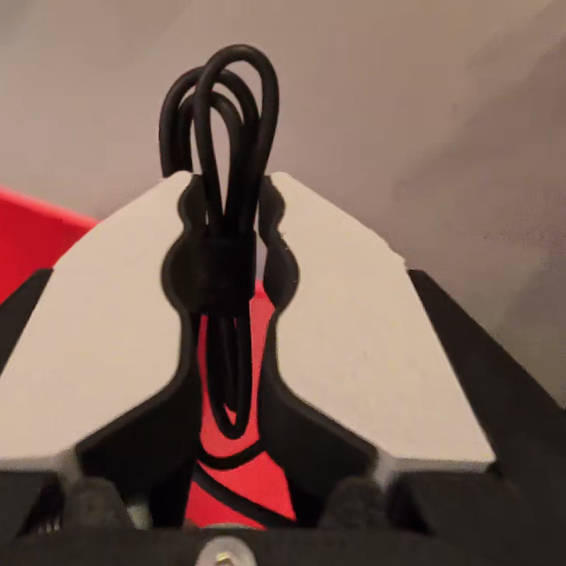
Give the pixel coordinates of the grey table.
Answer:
[475, 10]

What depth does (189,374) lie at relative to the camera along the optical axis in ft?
0.251

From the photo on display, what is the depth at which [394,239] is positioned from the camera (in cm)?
32.3

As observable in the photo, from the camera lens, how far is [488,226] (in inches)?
12.08

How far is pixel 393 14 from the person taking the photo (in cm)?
32.1

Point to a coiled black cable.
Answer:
[222,115]
